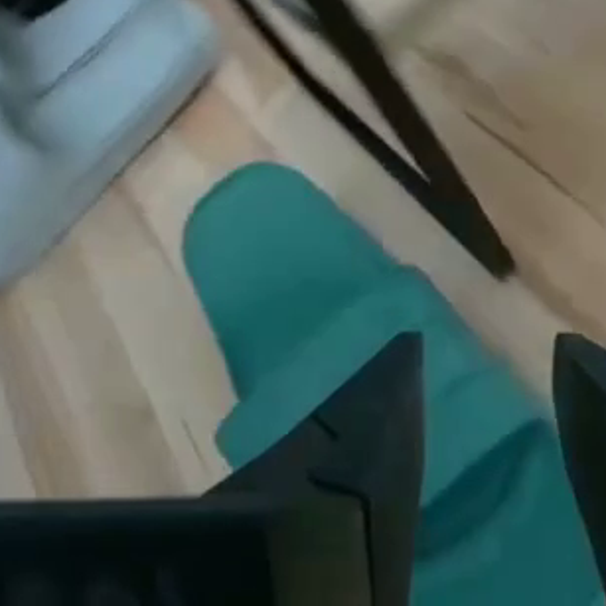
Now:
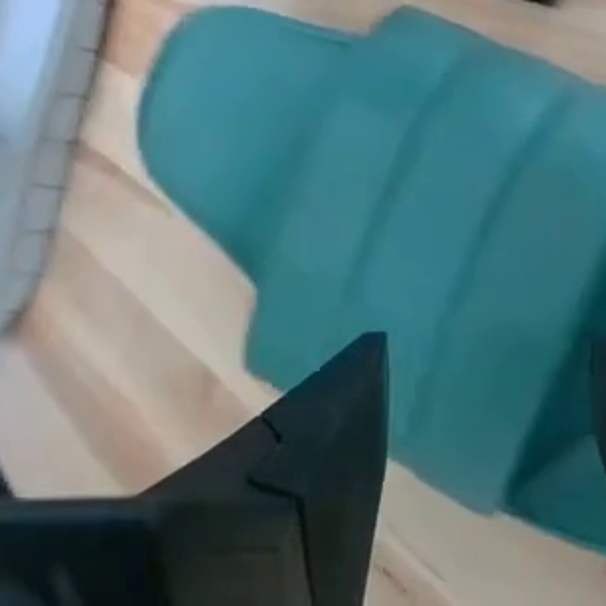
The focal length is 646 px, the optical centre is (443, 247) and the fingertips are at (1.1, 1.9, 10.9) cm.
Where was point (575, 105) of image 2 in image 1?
[477, 379]
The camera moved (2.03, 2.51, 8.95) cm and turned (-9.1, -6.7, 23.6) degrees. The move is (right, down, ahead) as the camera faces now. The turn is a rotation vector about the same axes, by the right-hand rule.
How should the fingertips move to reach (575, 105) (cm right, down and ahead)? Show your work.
Match in image 1: (477, 379)
Lens distortion: small
Corrected for the turn = (477, 379) rotated by (9.1, 6.7, -23.6) degrees = (580, 239)
Parallax in y = 239 - 105 = 134 px
Pixels from centre = 239 - 247 = -8 px
Depth = (focal length · move down - pixels from centre · move ahead) / parallax = (646 · 2.51 - (-8) · 8.95) / 134 = (1621.46 - (-71.6)) / 134 = 1693.06 / 134 = 12.6 cm
Right of the camera = (x - centre x) · depth / focal length = (575 - 443) · 12.6 / 646 = 2.6 cm
Down from the camera = (y - centre y) · depth / focal length = (105 - 247) · 12.6 / 646 = -2.8 cm
From the fingertips = (right, down, depth) - fingertips = (2.6, -2.8, 12.6) - (1.1, 1.9, 10.9) = (1.5, -4.7, 1.7) cm
Between the fingers? no
